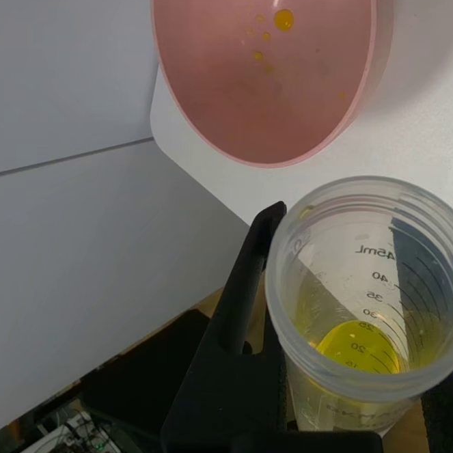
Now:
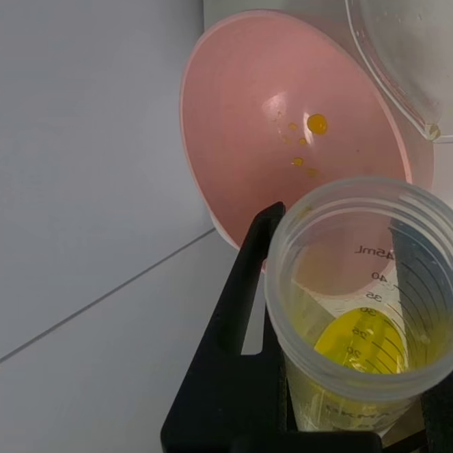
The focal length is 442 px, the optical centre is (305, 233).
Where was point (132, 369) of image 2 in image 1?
[32, 273]
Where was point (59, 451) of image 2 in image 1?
out of view
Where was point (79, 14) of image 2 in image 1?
out of view
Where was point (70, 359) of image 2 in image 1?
out of view
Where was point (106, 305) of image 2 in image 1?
[21, 183]
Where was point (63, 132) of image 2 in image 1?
out of view
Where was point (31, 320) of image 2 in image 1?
out of view
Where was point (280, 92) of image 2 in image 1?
out of view
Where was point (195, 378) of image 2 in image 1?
on the gripper
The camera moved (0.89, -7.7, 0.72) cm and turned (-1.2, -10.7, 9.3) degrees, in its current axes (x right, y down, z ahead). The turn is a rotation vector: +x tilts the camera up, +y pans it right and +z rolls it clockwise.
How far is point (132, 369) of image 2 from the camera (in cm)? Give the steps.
In image 1: (32, 273)
Lens distortion: small
Without the rotation = (32, 273) rotated by (1.2, 10.7, -9.3) degrees = (144, 294)
Parallax in y = 294 − 369 = -75 px
Pixels from centre = 294 − 233 = 61 px
Depth = (focal length × move down − pixels from centre × move ahead) / parallax = (442 × (-7.7) − 61 × 0.72) / (-75) = (-3403.4 − 43.92) / (-75) = -3447.32 / (-75) = 46.0 cm
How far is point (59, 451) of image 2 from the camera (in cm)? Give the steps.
In image 1: out of view, so can't triangulate
Estimated depth ≈ 41.8 cm
